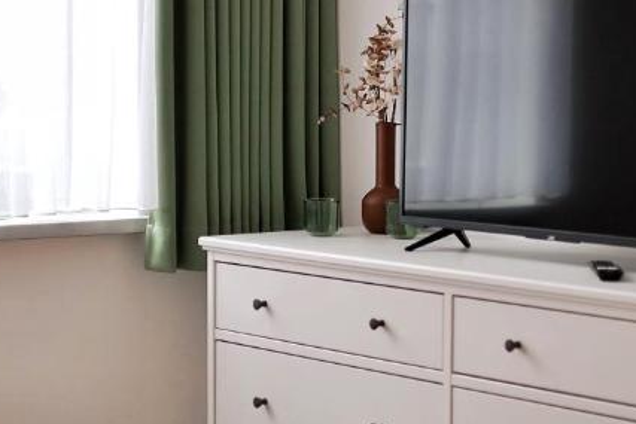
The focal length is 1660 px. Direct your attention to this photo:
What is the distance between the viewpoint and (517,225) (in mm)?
3281

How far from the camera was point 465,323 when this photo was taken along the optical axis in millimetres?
3117

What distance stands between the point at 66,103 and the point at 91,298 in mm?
458

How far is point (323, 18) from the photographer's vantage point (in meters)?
4.07

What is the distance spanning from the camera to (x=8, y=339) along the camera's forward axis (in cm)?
370

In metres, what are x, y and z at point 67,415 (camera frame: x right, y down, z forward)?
(-0.57, 0.47, 3.80)

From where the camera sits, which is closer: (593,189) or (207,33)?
(593,189)

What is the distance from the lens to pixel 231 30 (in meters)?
3.89

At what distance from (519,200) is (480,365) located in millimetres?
372

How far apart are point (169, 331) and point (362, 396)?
78cm

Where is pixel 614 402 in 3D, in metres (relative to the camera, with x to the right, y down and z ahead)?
(0.51, 0.33, 2.86)

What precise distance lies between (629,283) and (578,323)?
0.12 meters

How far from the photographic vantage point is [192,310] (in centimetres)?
401

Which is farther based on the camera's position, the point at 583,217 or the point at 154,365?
the point at 154,365

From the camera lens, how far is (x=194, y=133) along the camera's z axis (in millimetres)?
3828

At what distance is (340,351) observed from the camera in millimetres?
3375

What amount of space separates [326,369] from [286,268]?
237mm

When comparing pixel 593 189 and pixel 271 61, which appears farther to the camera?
pixel 271 61

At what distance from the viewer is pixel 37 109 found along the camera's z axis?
145 inches

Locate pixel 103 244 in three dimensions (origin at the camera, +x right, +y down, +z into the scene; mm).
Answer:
(-495, 76, 3835)

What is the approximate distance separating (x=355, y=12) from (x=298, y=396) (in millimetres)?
1063
